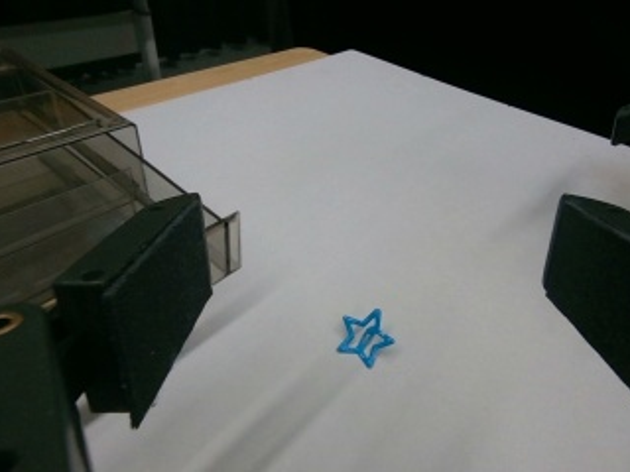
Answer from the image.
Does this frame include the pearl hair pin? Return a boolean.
False
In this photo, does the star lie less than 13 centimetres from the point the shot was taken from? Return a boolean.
False
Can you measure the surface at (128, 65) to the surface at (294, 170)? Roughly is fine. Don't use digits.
Two hundred twenty-six centimetres
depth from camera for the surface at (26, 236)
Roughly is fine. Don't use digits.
Eighteen centimetres
